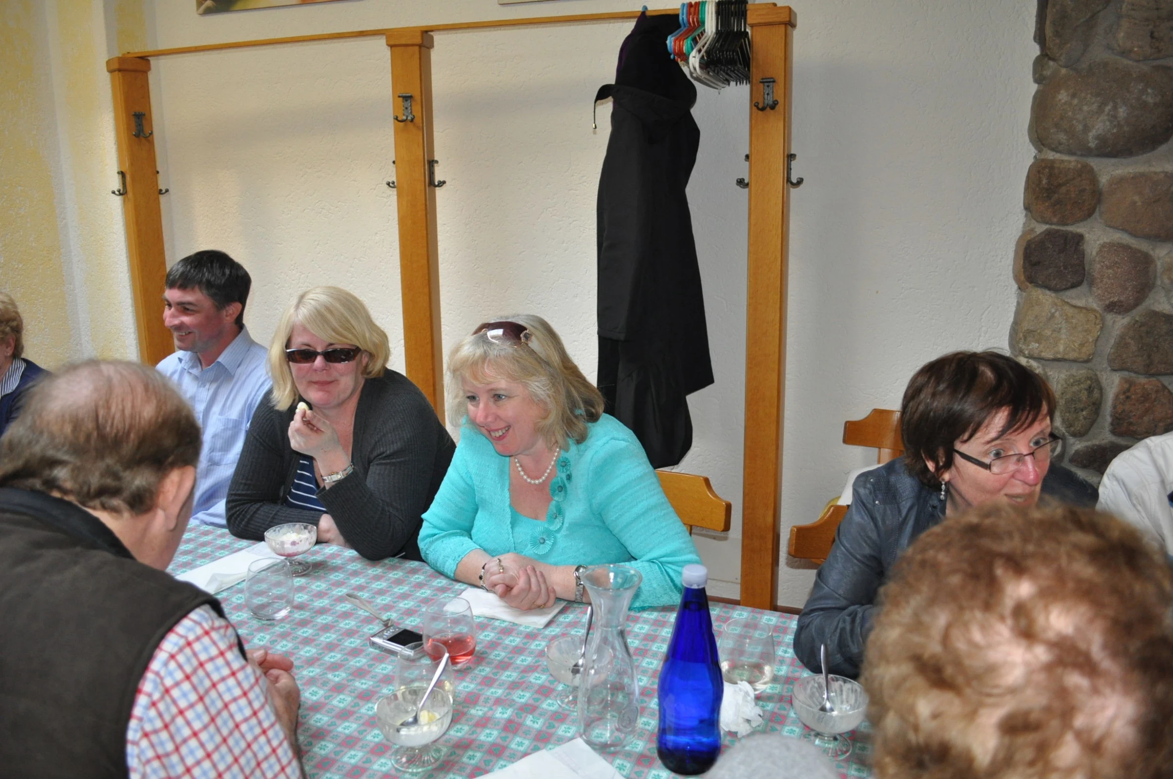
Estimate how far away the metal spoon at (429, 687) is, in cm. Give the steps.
Opposite edges: (448, 653), (404, 726)
Actual span across the view ≈ 12.9 cm
Span in the image = sqrt((448 - 404)^2 + (726 - 653)^2) = 85 px
Focal length ≈ 840 px
Distance from the camera = focal length * actual span / span in the image = 840 * 12.9 / 85 = 127.5 cm
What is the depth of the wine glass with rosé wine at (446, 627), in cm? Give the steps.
Opposite edges: (454, 597), (454, 665)
Actual span across the view ≈ 12.2 cm
Span in the image = 665 - 597 = 68 px
Distance from the camera = focal length * actual span / span in the image = 840 * 12.2 / 68 = 150.7 cm
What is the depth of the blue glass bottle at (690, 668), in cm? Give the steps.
Opposite edges: (694, 564), (688, 775)
Actual span across the view ≈ 30.7 cm
Span in the image = sqrt((694 - 688)^2 + (775 - 564)^2) = 211 px
Distance from the camera = focal length * actual span / span in the image = 840 * 30.7 / 211 = 122.2 cm
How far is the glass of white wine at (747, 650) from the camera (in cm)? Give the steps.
Opposite edges: (755, 618), (756, 692)
Actual span across the view ≈ 12.6 cm
Span in the image = sqrt((756 - 755)^2 + (692 - 618)^2) = 74 px
Distance from the camera = focal length * actual span / span in the image = 840 * 12.6 / 74 = 143.0 cm
